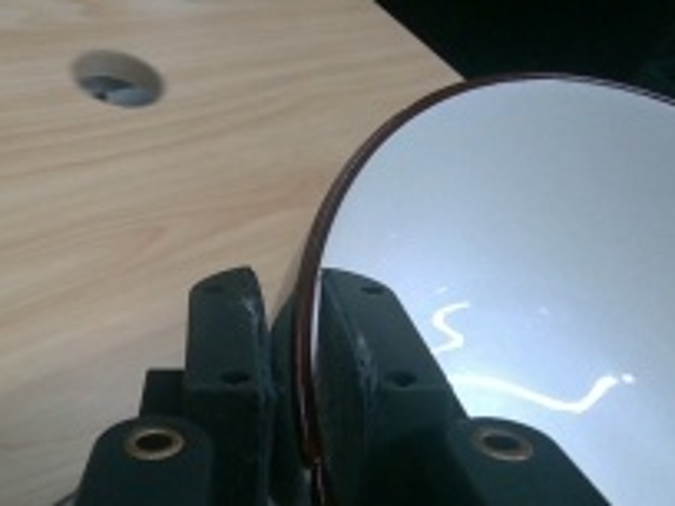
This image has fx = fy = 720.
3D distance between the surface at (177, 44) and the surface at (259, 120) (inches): 2.9
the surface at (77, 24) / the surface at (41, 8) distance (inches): 0.9
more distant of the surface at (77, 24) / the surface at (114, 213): surface at (77, 24)
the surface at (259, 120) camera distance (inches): 15.9
